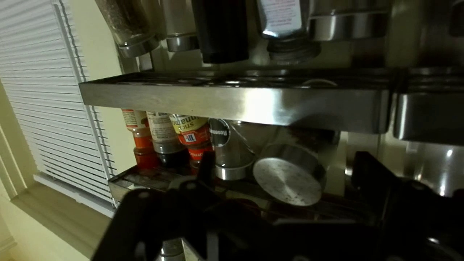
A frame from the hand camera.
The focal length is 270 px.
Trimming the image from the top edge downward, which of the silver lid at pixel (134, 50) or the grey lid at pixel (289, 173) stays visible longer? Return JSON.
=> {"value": "the grey lid"}
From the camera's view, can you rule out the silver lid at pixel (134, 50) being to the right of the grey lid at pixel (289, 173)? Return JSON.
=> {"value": "yes"}
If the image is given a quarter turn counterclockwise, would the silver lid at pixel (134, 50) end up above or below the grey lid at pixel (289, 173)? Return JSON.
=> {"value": "below"}
